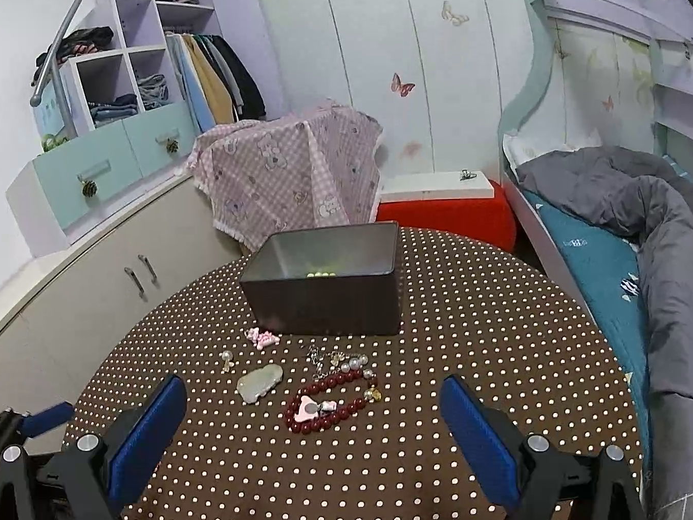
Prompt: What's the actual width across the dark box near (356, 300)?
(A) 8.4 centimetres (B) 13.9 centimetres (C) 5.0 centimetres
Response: B

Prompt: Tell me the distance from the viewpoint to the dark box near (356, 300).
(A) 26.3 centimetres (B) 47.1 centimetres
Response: A

